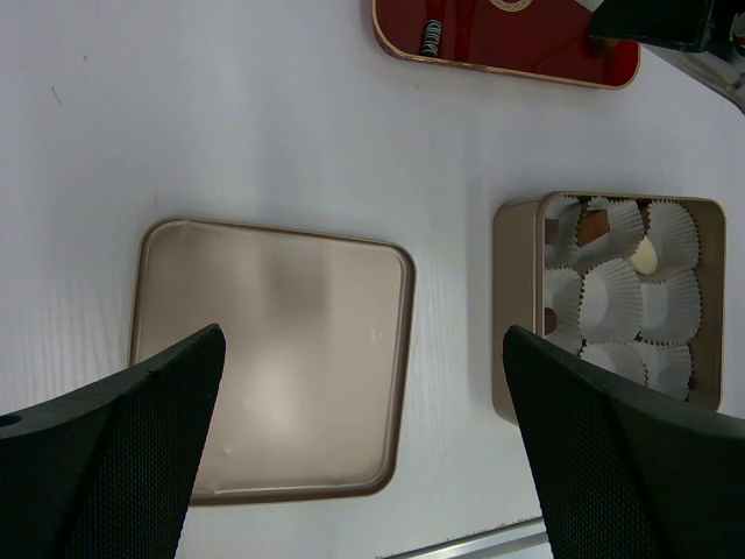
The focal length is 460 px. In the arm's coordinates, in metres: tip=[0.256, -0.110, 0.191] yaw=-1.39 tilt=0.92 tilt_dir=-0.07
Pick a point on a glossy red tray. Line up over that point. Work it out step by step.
Glossy red tray: pixel (518, 37)
Going straight down, the gripper lands at: (287, 309)
Error right in the image: about 0.183 m
Error up in the image: about 0.218 m
Image right, in the arm's axes = (cos(yaw), sin(yaw)) = (cos(-1.39), sin(-1.39)) = (0.180, -0.984)
Image up, in the arm's axes = (-sin(yaw), cos(yaw)) = (0.984, 0.180)
Move = error right * image right + error up * image up = 0.183 * (0.180, -0.984) + 0.218 * (0.984, 0.180) = (0.247, -0.141) m
Target = tip + move = (0.256, -0.110) + (0.247, -0.141) = (0.503, -0.251) m
Distance to move = sqrt(0.247^2 + (-0.141)^2) = 0.284 m
Lined up already (within 0.02 m)? 0.284 >= 0.02, so no
